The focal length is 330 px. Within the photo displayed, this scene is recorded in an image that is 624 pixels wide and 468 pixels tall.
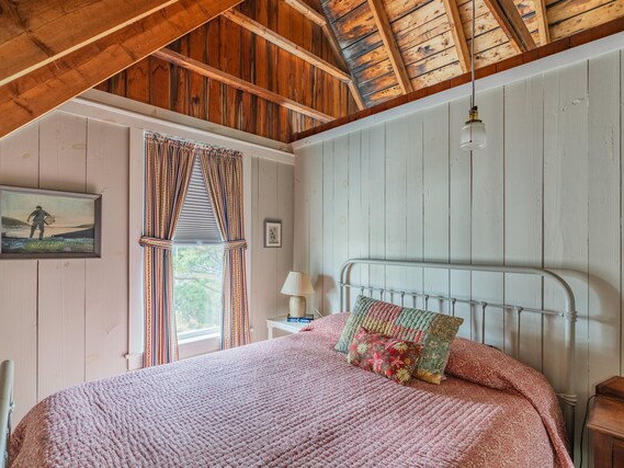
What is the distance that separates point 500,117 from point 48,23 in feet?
7.46

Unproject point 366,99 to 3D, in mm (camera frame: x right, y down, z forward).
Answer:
(644, -1598, 3924)

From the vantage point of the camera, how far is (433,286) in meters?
2.35

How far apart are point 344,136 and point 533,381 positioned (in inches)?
88.1

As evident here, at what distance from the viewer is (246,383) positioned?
5.37 ft

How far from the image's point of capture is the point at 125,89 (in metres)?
2.35

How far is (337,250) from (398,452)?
200 centimetres

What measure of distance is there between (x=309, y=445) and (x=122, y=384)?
102 centimetres

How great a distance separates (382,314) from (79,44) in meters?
1.90

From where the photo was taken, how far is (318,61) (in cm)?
350

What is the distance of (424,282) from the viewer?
240cm

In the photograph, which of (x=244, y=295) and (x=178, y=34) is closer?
(x=178, y=34)

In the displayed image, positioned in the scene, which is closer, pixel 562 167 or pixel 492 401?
pixel 492 401

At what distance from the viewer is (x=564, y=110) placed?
1.90 m

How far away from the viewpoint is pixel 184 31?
170cm

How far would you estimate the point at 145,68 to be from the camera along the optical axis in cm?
244

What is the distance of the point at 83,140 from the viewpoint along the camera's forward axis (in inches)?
84.6

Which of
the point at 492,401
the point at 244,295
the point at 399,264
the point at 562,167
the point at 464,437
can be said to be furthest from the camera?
the point at 244,295

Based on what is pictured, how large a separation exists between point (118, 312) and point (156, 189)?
3.04 ft

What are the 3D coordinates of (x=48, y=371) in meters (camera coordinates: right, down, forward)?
(-1.65, 0.86, 2.01)

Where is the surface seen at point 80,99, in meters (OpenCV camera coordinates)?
(-1.51, -0.88, 2.10)

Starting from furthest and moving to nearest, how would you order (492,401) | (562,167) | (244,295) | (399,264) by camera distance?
1. (244,295)
2. (399,264)
3. (562,167)
4. (492,401)

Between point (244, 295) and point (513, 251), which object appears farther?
point (244, 295)
